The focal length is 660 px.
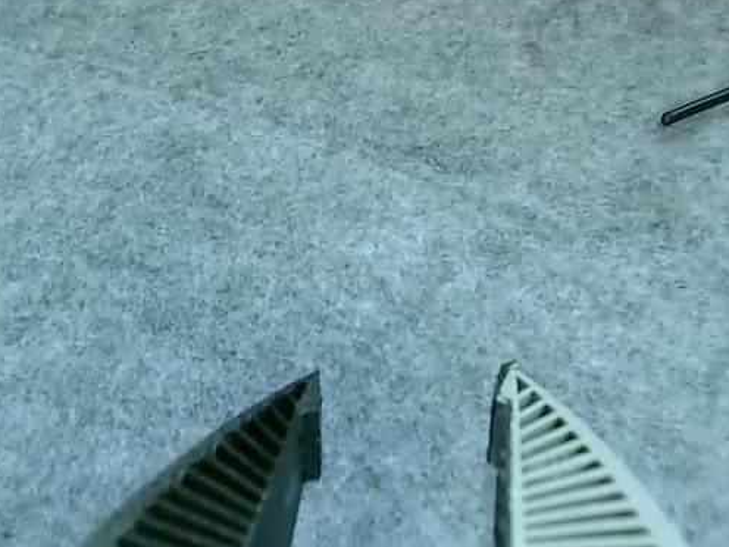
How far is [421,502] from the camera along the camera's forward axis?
6.06 inches

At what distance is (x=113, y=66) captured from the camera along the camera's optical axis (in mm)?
242

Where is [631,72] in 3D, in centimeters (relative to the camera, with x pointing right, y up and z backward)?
(8.2, 6.2, -20.8)

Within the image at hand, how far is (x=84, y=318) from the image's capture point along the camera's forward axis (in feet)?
0.627

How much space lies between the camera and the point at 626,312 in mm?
170

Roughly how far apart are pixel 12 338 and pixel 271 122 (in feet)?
0.336

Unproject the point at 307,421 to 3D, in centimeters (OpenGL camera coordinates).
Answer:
(-1.1, -2.8, -12.4)

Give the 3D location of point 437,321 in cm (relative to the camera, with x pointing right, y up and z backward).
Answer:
(1.9, -1.3, -17.6)

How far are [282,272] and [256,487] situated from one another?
0.308ft

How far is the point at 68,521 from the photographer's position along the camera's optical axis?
163mm

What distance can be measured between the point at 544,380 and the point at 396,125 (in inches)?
3.67

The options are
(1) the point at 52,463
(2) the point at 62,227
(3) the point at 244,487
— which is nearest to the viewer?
(3) the point at 244,487

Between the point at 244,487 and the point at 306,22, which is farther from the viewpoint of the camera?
the point at 306,22

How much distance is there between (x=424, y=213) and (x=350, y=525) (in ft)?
0.289

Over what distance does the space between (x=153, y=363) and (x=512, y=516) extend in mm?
118

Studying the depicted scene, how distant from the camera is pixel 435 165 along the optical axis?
7.90 inches

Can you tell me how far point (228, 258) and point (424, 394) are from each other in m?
0.071

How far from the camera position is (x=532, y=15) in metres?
0.225

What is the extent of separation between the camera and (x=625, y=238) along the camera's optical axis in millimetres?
180

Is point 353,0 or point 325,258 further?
point 353,0

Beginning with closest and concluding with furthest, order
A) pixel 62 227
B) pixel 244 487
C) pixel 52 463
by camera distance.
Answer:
pixel 244 487 < pixel 52 463 < pixel 62 227

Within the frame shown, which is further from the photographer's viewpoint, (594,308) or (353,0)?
(353,0)

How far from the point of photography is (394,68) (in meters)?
0.222
